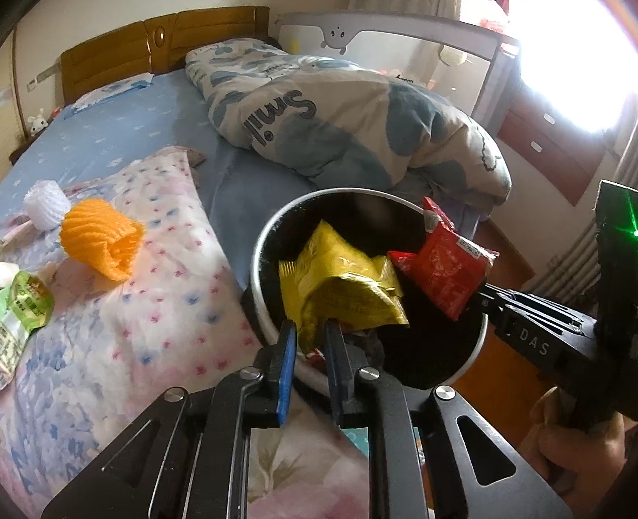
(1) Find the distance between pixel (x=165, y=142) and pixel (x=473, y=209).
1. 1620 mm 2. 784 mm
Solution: 2
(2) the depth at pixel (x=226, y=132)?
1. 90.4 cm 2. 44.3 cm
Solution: 2
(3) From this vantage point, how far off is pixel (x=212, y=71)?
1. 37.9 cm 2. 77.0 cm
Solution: 2
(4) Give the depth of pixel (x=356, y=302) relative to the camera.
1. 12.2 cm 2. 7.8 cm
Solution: 1
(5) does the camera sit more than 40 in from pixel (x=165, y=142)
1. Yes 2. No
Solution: 2
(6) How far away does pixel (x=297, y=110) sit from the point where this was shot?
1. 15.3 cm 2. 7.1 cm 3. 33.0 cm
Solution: 3
